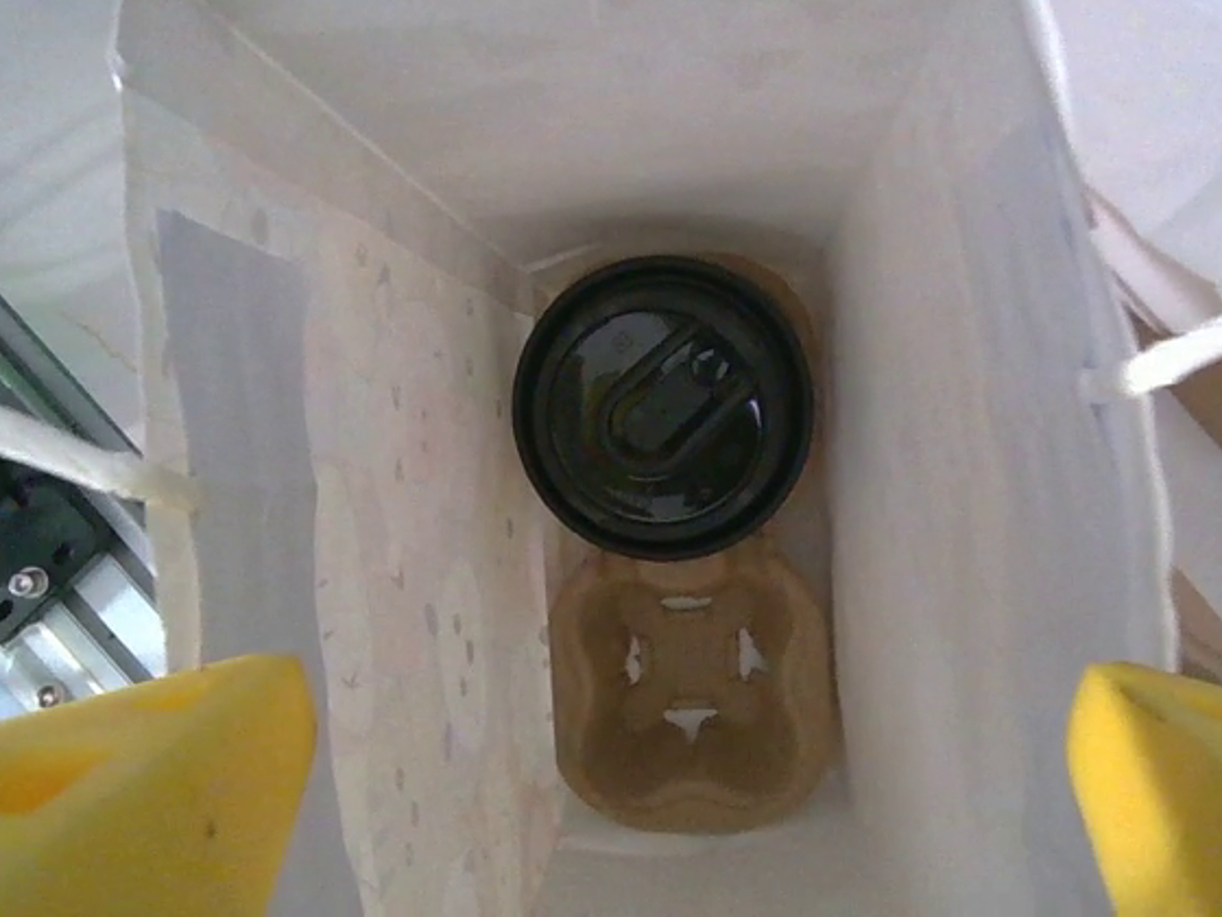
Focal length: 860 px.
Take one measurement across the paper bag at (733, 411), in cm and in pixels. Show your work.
Real span ≈ 12.3 cm
Opposite edges: (149, 414), (1146, 409)
Span in pixels = √((1146 − 149)² + (414 − 409)²) = 997 px
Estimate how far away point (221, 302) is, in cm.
12.6
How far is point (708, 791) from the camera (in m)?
0.321
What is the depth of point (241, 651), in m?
0.122
